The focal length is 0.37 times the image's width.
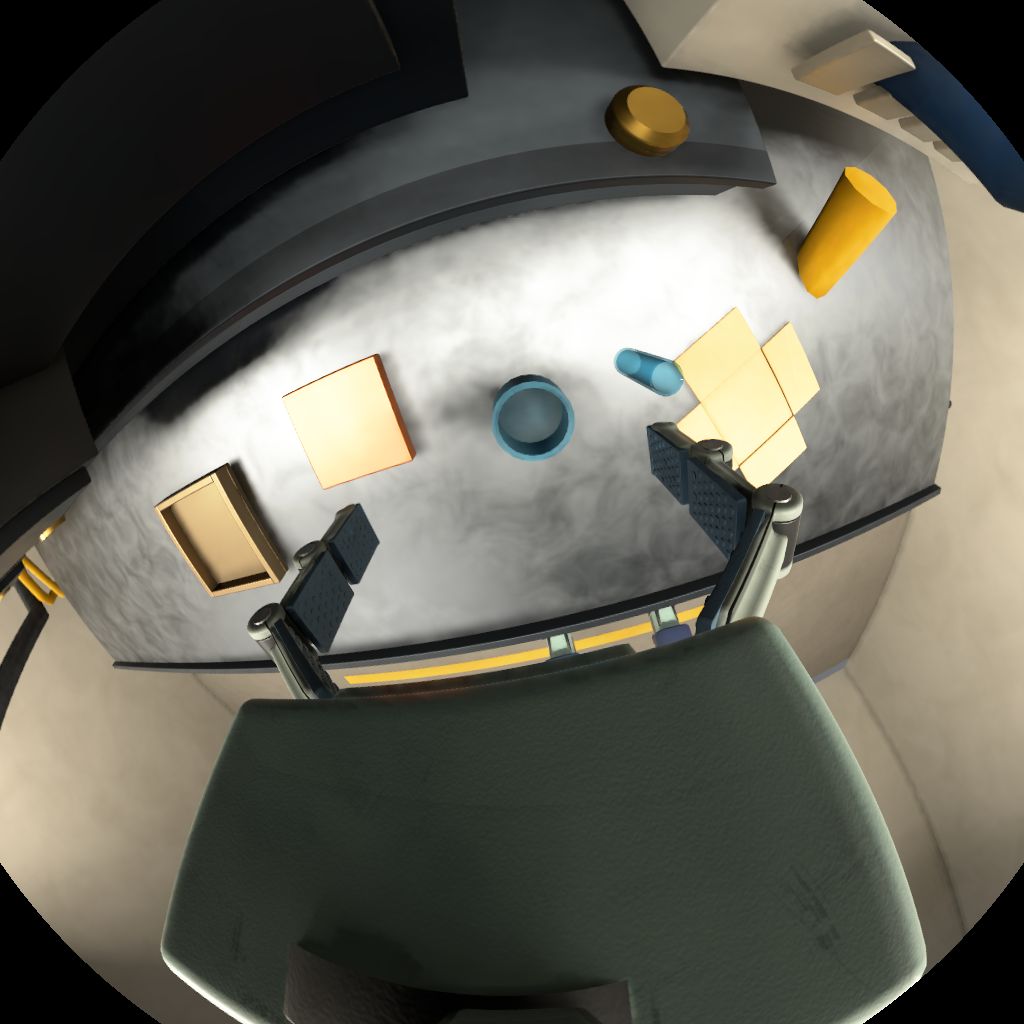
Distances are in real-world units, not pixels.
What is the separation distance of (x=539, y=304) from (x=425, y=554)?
0.891ft

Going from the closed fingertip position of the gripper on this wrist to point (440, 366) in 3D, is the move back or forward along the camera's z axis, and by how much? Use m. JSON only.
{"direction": "forward", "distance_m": 0.128}

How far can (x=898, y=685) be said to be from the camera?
142.7cm

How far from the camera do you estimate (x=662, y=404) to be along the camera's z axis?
0.318 metres

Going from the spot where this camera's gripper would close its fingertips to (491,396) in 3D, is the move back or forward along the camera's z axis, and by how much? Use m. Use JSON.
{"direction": "forward", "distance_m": 0.143}

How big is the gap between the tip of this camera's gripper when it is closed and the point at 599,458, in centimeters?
19.8

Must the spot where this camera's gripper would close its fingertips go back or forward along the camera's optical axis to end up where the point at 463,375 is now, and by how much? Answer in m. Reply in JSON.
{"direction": "forward", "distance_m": 0.133}

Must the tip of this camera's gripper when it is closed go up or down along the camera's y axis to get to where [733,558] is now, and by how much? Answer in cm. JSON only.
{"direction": "down", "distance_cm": 2.2}

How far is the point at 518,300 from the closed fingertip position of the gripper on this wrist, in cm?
19.1

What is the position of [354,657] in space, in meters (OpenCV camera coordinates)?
(-0.220, 0.203, 0.464)

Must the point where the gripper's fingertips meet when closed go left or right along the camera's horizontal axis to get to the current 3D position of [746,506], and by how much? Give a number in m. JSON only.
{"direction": "right", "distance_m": 0.071}

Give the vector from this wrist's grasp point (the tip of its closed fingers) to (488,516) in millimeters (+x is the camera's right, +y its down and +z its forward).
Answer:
(-20, 16, 201)

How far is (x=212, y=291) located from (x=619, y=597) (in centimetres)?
50.2

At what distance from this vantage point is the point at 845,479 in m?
0.360

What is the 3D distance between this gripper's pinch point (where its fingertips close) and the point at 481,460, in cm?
17.7

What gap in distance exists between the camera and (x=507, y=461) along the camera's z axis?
34.3cm

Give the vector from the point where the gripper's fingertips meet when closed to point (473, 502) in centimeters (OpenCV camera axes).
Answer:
(-3.4, 0.2, 19.3)

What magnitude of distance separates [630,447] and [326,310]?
1.002 feet

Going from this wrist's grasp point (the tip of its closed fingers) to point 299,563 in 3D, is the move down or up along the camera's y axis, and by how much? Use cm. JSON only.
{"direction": "down", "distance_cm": 3.2}

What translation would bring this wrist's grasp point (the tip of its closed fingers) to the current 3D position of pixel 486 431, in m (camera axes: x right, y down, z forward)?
(-0.019, -0.060, 0.158)
